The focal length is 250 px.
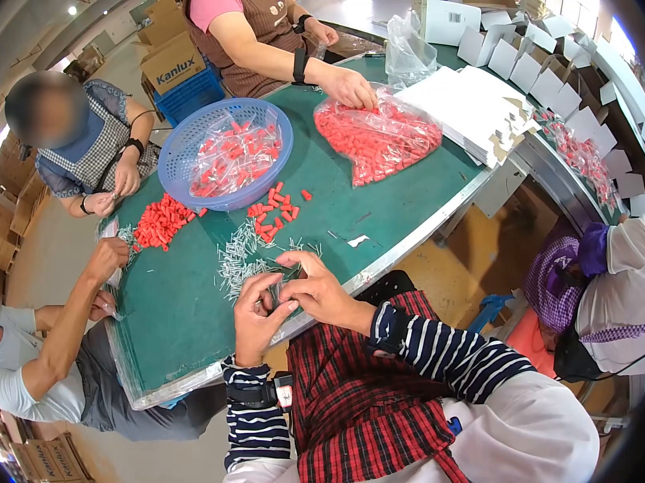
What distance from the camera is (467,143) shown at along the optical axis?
1.433 ft

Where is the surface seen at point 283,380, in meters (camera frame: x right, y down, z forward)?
(-0.055, 0.215, 0.336)

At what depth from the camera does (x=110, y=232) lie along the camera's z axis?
490mm

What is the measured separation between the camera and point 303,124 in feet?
1.83

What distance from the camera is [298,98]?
1.975ft

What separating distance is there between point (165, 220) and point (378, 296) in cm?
53.6

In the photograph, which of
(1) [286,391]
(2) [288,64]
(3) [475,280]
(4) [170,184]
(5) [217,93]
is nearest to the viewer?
(1) [286,391]

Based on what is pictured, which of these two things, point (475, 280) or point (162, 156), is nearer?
point (162, 156)

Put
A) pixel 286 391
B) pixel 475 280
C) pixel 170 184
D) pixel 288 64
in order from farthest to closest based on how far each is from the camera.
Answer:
pixel 475 280, pixel 288 64, pixel 170 184, pixel 286 391

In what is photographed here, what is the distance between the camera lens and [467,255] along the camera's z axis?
111.1 centimetres

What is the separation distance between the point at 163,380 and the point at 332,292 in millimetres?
390

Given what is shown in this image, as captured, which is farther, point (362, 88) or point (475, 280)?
point (475, 280)

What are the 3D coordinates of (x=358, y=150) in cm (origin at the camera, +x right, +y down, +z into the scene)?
(7.4, -18.0, 46.4)

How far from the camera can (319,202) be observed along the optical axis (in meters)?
0.47

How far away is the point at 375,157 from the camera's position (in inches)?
17.76

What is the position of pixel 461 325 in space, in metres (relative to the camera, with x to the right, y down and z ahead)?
(0.657, 0.392, 0.981)

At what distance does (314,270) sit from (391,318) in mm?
130

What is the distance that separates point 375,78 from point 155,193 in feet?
2.36

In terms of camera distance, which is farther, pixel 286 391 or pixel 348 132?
pixel 348 132

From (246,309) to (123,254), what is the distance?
0.35 metres

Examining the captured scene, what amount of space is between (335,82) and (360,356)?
0.56m

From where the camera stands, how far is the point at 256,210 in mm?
470

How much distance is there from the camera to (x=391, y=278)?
1.929 feet
